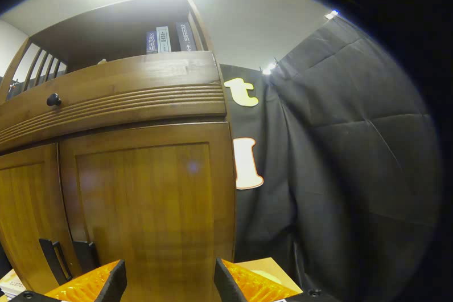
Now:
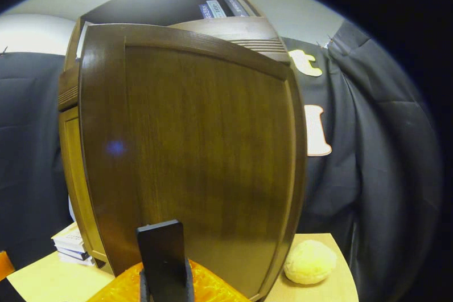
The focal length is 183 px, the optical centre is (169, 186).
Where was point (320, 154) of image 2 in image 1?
[251, 187]
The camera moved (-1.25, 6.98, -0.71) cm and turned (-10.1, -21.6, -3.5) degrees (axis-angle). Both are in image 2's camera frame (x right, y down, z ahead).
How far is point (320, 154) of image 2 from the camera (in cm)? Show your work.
Same point in image 1: (251, 187)
Lens distortion: too large to triangulate
Estimated depth: about 64.9 cm
